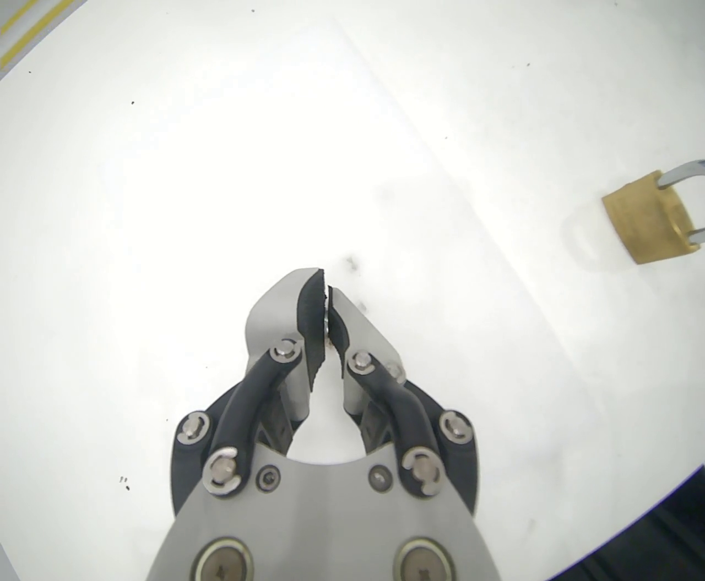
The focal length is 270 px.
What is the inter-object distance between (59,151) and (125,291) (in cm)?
14.9

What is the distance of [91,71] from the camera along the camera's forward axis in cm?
20.5

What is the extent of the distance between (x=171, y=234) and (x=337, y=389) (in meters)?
0.15

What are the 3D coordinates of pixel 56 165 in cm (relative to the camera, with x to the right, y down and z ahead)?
(-23.2, -10.8, 20.0)

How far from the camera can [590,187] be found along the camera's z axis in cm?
14.8

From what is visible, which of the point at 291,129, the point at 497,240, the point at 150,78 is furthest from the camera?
the point at 150,78

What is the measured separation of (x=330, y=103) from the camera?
6.80 inches

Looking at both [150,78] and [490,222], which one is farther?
[150,78]

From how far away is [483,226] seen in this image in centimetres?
15.3

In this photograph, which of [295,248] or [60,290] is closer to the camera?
[295,248]

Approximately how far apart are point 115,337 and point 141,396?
0.149ft

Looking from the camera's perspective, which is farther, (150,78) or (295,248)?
(150,78)

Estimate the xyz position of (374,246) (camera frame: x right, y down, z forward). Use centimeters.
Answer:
(2.5, -2.9, 15.9)

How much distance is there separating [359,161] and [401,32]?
0.10 metres

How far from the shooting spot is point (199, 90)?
18.7 centimetres

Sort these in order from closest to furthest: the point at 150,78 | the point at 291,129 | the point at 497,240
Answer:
the point at 497,240 → the point at 291,129 → the point at 150,78

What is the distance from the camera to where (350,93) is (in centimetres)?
17.2

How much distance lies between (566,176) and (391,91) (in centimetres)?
12.2

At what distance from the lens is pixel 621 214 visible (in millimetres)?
137

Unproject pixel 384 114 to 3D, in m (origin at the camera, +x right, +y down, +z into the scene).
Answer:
(0.033, -0.116, 0.167)

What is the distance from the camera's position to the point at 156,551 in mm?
163

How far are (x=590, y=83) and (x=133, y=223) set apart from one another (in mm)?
328

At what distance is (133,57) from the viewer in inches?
7.86
